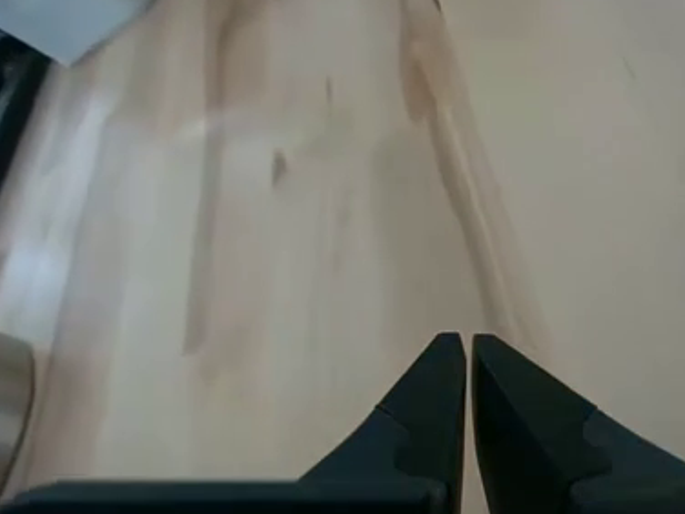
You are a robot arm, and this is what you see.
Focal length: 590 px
Let me know the depth of the surface at [478, 92]. Answer in a sentence. -> The distance from the camera to the surface at [478, 92] is 19 cm.
Looking at this photo, what's the depth of the surface at [310, 254]? Answer in a sentence. -> In this image, the depth of the surface at [310, 254] is roughly 21 cm.
How far does the camera sit from the surface at [44, 230]? Answer in a sentence. -> The camera is separated from the surface at [44, 230] by 38 cm.
Would the surface at [452, 474] be farther from the viewpoint than the surface at [31, 0]? Write 1 for yes and 0 for no. -> 0
